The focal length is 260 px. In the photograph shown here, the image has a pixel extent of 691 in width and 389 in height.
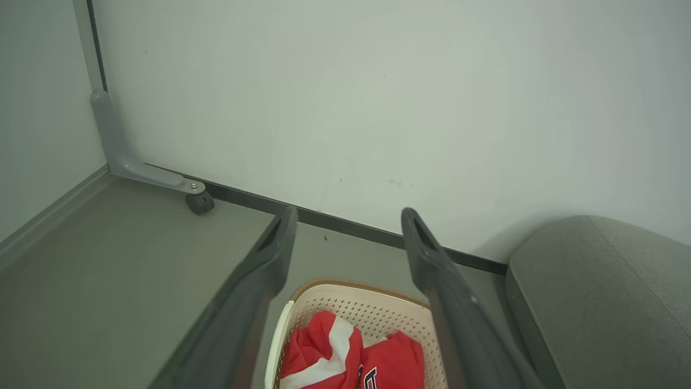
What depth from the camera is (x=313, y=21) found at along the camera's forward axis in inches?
16.64

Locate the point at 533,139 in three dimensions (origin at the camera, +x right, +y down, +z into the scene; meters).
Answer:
(0.383, -0.141, 0.527)

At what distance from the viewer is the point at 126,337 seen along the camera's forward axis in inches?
15.78

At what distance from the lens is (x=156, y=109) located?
526mm

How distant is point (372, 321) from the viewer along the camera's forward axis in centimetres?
49.7

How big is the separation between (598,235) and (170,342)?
83.9cm

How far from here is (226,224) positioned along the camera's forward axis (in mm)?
620

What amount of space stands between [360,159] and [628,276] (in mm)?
547

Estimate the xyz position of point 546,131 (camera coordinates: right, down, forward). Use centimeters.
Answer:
(40.2, -15.3, 51.4)

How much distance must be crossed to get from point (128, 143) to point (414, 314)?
731 millimetres

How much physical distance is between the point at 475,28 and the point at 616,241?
0.495 m

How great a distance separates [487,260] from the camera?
2.505 ft

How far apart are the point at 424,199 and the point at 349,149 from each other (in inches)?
8.87

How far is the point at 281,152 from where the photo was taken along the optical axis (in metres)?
0.578

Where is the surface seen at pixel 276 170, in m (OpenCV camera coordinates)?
(-0.169, -0.085, 0.607)

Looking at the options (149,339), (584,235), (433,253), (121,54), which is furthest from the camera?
(584,235)

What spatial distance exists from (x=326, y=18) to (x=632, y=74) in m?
0.556

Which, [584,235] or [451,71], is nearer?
[451,71]

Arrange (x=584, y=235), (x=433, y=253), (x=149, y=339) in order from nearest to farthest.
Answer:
(x=433, y=253) < (x=149, y=339) < (x=584, y=235)

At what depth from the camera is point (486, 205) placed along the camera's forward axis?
640 millimetres

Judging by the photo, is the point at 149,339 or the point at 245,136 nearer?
the point at 149,339

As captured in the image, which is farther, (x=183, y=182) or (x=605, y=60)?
(x=183, y=182)

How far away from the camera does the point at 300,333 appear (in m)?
0.428
